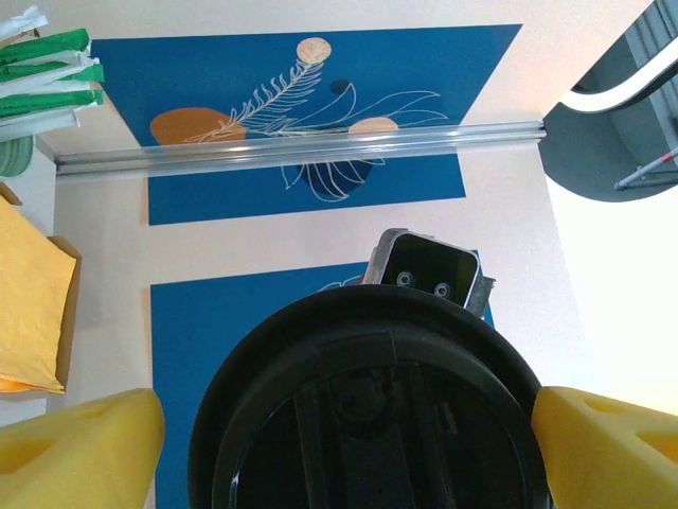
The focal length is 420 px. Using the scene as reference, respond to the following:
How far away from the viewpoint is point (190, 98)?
2.142 feet

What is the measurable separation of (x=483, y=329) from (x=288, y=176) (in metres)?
0.749

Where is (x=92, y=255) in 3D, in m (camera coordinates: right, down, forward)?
(-0.436, 0.002, 0.730)

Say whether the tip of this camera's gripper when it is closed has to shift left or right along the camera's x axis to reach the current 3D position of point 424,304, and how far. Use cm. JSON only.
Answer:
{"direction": "right", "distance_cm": 1.9}

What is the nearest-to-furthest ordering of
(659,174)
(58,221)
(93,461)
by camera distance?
(93,461), (58,221), (659,174)

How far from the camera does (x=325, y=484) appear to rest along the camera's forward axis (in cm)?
8.1

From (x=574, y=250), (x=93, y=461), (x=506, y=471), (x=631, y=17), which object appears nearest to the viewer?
(x=93, y=461)

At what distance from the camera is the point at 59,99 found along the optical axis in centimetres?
35.2

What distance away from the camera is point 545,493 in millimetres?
93

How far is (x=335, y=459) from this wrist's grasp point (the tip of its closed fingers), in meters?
0.013

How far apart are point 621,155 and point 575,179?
33.5cm

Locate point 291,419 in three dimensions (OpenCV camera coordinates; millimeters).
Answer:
(-10, 35, 88)

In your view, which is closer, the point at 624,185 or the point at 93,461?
the point at 93,461

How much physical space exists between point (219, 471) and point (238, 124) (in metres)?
0.725

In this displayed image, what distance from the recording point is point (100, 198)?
2.492 ft

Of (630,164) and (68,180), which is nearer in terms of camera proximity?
(68,180)

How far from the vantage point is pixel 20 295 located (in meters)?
0.499

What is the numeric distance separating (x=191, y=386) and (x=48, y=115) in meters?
0.479

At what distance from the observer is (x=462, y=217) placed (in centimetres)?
83.5

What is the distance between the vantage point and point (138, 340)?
0.700 metres

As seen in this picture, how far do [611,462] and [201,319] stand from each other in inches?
28.34

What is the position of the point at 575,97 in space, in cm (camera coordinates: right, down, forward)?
(120.0, -79.6, 209.7)

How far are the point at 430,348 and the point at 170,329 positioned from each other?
0.707 metres

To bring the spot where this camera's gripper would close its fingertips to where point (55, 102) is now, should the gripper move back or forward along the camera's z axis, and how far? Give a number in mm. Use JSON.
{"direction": "forward", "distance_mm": 259}

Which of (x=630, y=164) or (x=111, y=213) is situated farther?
(x=630, y=164)

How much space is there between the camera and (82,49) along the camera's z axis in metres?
0.340

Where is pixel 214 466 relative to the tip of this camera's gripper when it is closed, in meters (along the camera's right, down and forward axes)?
(-0.030, 0.014, 0.002)
